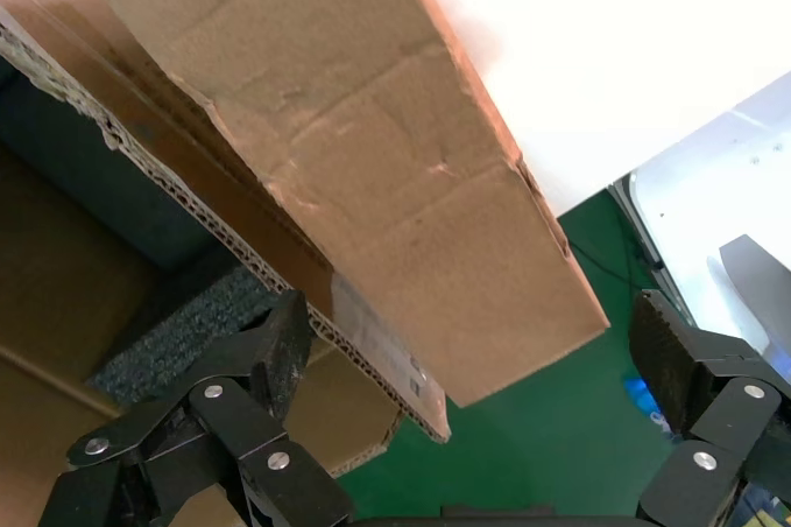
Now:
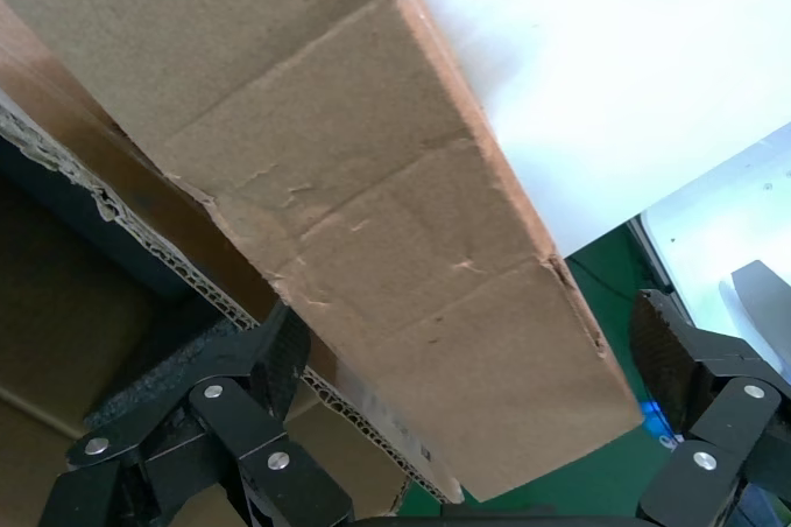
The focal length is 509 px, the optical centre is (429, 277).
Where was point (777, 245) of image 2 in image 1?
[764, 220]
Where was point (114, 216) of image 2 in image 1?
[119, 144]
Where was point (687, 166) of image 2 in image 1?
[670, 129]
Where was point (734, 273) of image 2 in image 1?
[722, 248]
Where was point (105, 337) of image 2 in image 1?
[104, 303]
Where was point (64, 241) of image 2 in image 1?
[62, 210]
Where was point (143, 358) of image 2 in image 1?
[143, 322]
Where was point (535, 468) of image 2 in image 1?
[514, 376]
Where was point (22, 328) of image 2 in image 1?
[24, 292]
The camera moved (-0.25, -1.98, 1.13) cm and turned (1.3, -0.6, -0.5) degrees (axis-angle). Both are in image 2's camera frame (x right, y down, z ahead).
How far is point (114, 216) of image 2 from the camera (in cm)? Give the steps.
In image 1: (119, 144)
Lens distortion: small
Corrected for the turn = (119, 144) rotated by (-1.3, 0.6, 0.5) degrees = (129, 154)
Parallax in y = 154 − 216 = -62 px
Pixels from centre = 154 − 277 = -123 px
Depth = (focal length × move down − pixels from centre × move ahead) ÷ parallax = (509 × (-1.98) − (-123) × 1.13) ÷ (-62) = (-1007.82 − (-138.99)) ÷ (-62) = -868.83 ÷ (-62) = 14.0 cm
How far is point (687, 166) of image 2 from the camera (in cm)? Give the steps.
In image 1: (670, 129)
Lens distortion: small
Corrected for the turn = (670, 129) rotated by (-1.3, 0.6, 0.5) degrees = (676, 143)
Parallax in y = 143 − 166 = -23 px
Pixels from centre = 143 − 277 = -134 px
Depth = (focal length × move down − pixels from centre × move ahead) ÷ parallax = (509 × (-1.98) − (-134) × 1.13) ÷ (-23) = (-1007.82 − (-151.42)) ÷ (-23) = -856.4 ÷ (-23) = 37.2 cm
